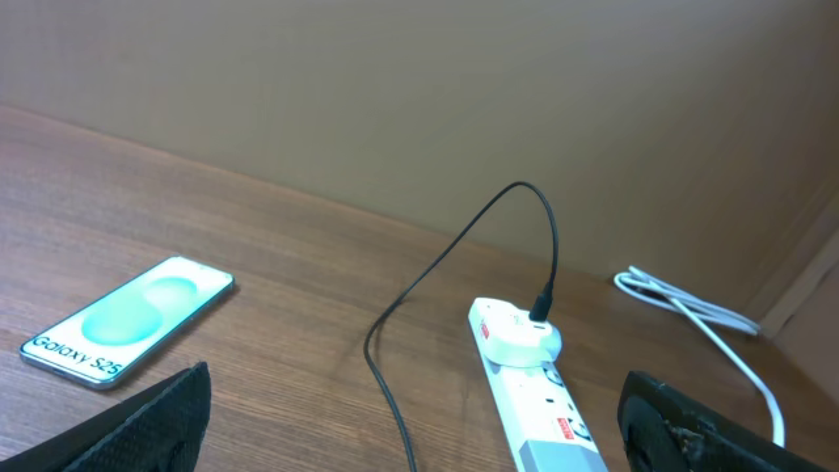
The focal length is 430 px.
Query: If this photo were mirrored by mistake, on which side of the phone would the white plug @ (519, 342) appear, right or left?
Result: Left.
Query: To push the phone aside, should the gripper travel along the left or right part of the frame?
Result: Left.
Query: Is the gripper's horizontal pixel coordinate smaller or larger than the white plug's, when x is measured from the right edge of the camera image?
Result: Larger.
